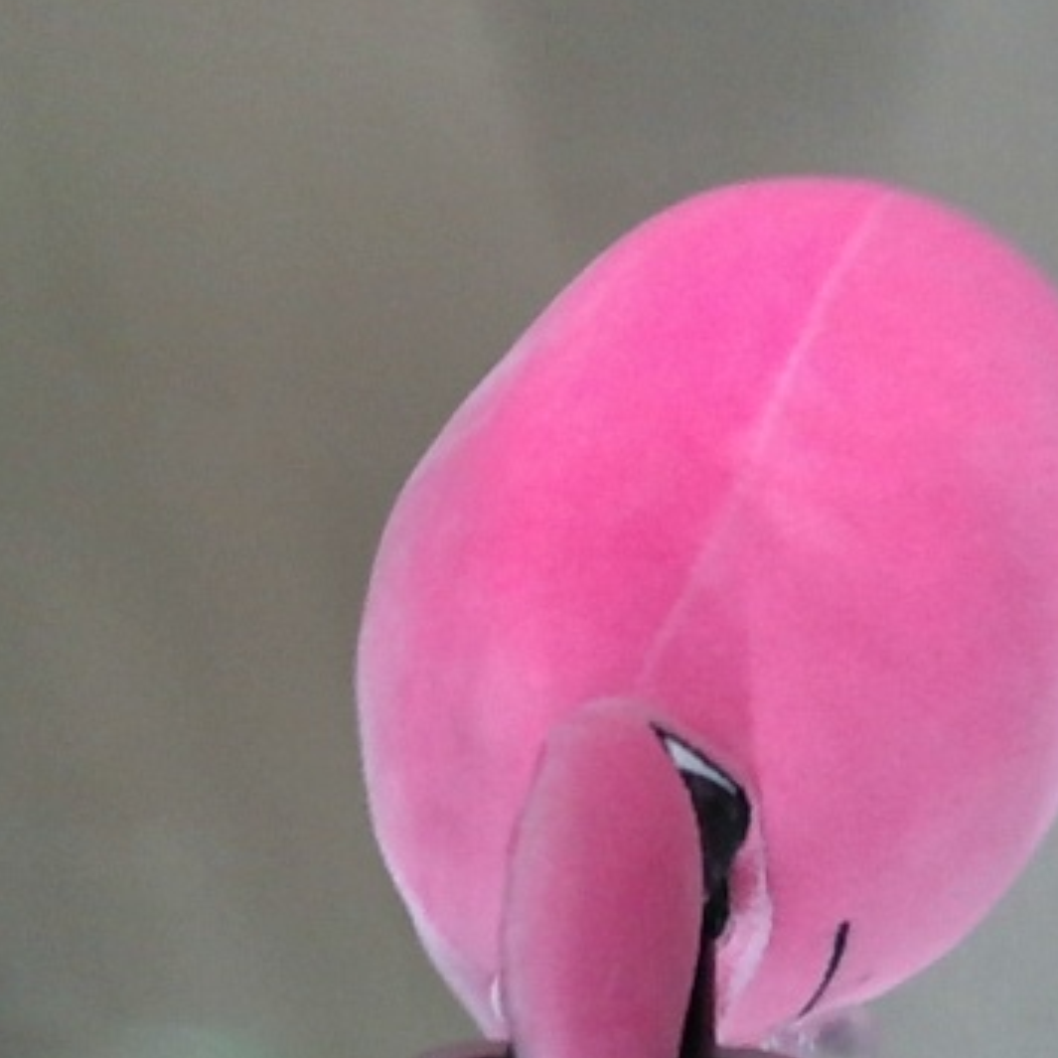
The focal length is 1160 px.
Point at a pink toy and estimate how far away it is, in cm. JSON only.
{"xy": [773, 511], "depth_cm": 24.4}
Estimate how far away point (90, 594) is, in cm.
62.5
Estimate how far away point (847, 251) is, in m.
0.282
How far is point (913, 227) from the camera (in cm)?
30.2
